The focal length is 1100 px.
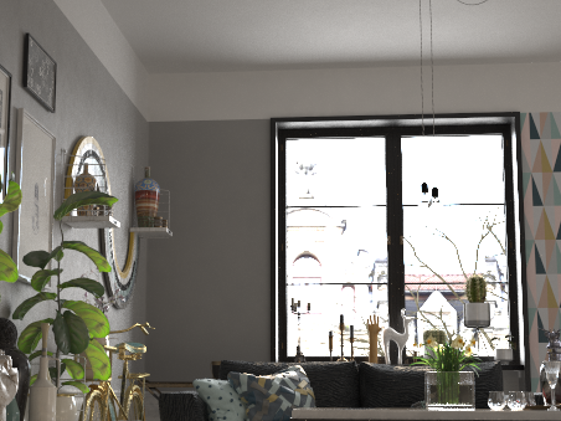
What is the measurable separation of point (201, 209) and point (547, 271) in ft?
8.37

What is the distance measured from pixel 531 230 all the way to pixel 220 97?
2498mm

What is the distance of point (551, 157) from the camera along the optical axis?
8075 mm

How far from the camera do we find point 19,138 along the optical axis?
200 inches

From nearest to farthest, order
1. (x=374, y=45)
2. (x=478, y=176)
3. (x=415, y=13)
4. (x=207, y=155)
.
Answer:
1. (x=415, y=13)
2. (x=374, y=45)
3. (x=207, y=155)
4. (x=478, y=176)

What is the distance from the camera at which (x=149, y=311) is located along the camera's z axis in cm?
810

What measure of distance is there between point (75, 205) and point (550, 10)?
11.7 ft

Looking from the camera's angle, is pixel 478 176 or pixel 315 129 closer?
pixel 315 129

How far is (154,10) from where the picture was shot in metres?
7.01

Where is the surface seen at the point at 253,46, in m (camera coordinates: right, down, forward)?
(-0.19, -1.16, 7.76)

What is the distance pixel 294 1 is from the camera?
6885 mm

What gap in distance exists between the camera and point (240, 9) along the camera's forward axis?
7.00m

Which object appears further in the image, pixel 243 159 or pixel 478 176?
pixel 478 176

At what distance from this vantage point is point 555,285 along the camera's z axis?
793 centimetres

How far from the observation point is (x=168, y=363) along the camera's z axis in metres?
8.02

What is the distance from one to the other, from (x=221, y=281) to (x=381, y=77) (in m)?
1.94

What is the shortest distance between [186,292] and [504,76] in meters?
2.84

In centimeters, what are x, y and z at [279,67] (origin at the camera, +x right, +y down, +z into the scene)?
(-1, -107, 826)

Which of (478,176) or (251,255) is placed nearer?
(251,255)

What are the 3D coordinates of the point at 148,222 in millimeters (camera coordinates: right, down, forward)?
(-927, 87, 7655)

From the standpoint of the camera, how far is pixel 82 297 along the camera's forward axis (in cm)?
580

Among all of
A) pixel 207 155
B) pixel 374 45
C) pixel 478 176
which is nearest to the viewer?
pixel 374 45

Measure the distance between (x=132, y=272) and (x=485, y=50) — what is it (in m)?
2.96
